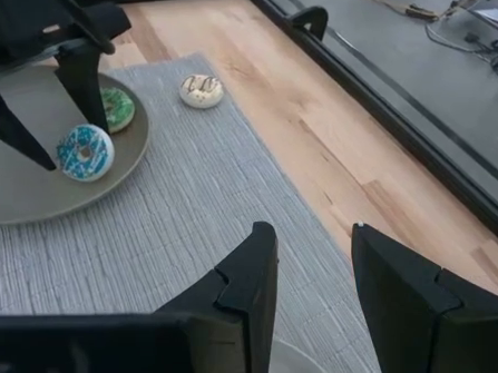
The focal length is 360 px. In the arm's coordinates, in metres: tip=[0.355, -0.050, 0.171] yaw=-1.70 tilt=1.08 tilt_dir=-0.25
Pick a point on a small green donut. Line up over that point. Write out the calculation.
Small green donut: at (115, 108)
Going straight down, the gripper lands: below the picture
Error right in the picture ~ -0.143 m
Error up in the picture ~ 0.226 m
Picture right, in the arm's axes = (cos(yaw), sin(yaw)) = (cos(-1.70), sin(-1.70)) = (-0.129, -0.992)
Picture up, in the arm's axes = (-sin(yaw), cos(yaw)) = (0.992, -0.129)
Move = error right * picture right + error up * picture up = -0.143 * (-0.129, -0.992) + 0.226 * (0.992, -0.129) = (0.243, 0.113) m
Target = tip + move = (0.355, -0.050) + (0.243, 0.113) = (0.598, 0.063) m
Length of the move = sqrt(0.243**2 + 0.113**2) = 0.268 m
Lined up to begin with (within 0.02 m)? 0.268 >= 0.02, so no
